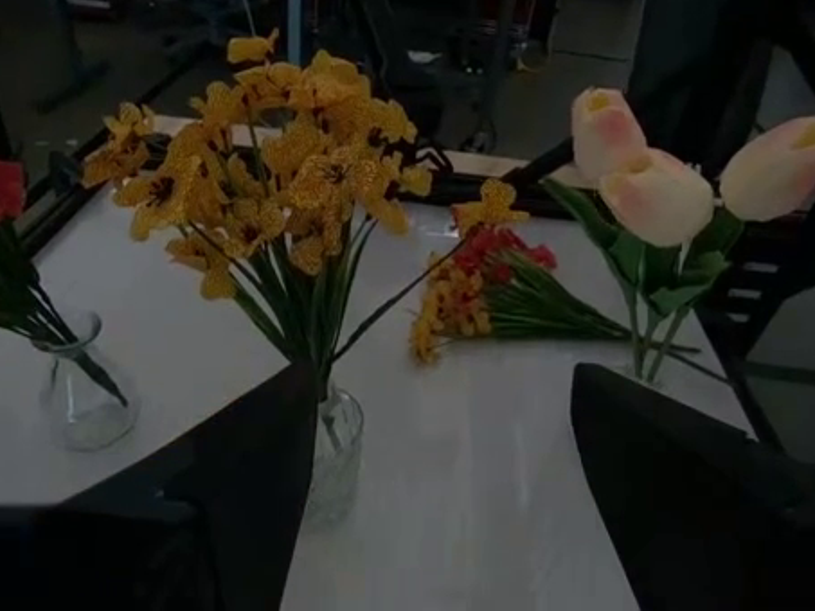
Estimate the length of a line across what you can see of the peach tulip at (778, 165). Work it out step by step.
Actual span ≈ 3.2 cm
Opposite edges: (763, 133), (799, 206)
Apparent span = sqrt((799 - 763)^2 + (206 - 133)^2) = 81 px
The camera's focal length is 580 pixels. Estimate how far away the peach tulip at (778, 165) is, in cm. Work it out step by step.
Distance from the camera = focal length * actual span / apparent span = 580 * 3.2 / 81 = 22.9 cm
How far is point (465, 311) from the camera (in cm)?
57.0
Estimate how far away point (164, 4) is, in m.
3.881
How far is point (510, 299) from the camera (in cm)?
60.1
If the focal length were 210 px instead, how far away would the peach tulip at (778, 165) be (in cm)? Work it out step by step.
Distance from the camera = focal length * actual span / apparent span = 210 * 3.2 / 81 = 8.3 cm
